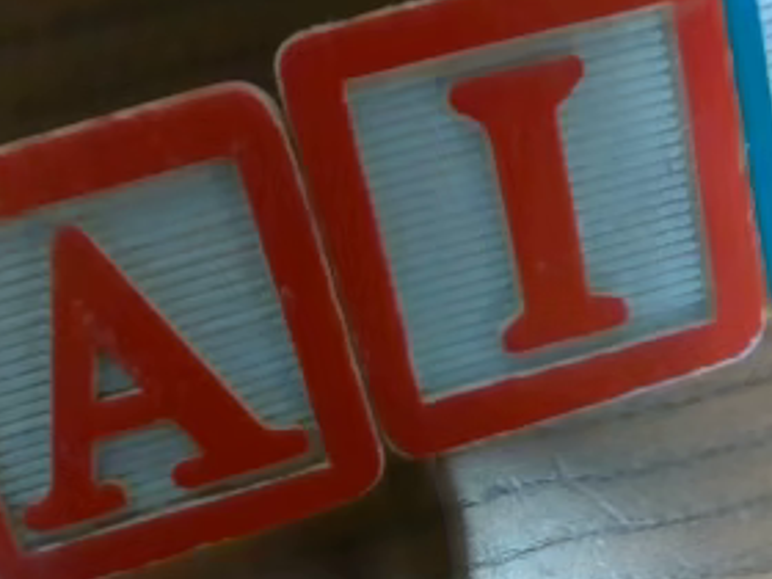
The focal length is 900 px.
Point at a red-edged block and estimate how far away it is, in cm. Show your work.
Position in the image: (84, 271)
Edge pixels: (40, 138), (166, 555)
Apparent span = √((166 - 40)² + (555 - 138)²) = 436 px
Physical span ≈ 2.9 cm
Depth = focal length × physical span / apparent span = 900 × 2.9 / 436 = 6.0 cm
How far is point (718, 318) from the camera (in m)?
0.067
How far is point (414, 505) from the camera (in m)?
0.100
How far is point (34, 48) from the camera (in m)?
0.080
